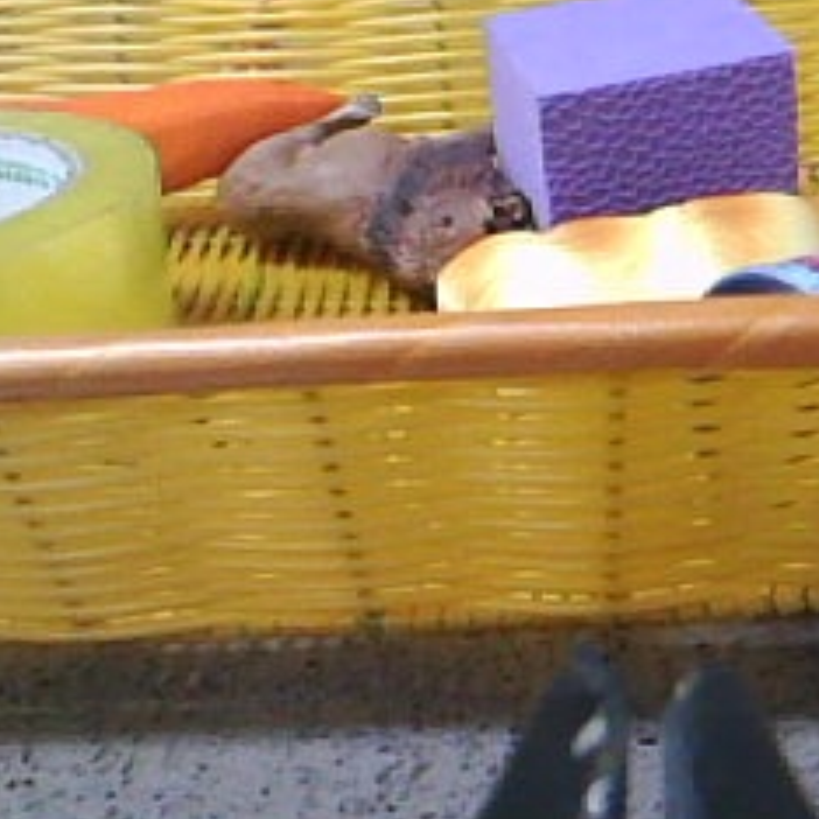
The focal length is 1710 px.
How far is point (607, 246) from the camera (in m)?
0.337
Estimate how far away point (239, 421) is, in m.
0.236
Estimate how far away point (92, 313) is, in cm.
32.7
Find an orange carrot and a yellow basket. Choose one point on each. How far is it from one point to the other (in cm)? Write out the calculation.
Orange carrot: at (201, 120), depth ≈ 44.4 cm
Yellow basket: at (323, 453), depth ≈ 24.2 cm
Difference in the image plane ≈ 9.8 cm
Depth difference = 44.4 - 24.2 = 20.2 cm
Total distance = sqrt(difference in the image plane^2 + depth difference^2) = sqrt(9.8^2 + 20.2^2) = 22.5 cm
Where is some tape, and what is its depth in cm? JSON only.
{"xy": [68, 225], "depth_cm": 32.5}
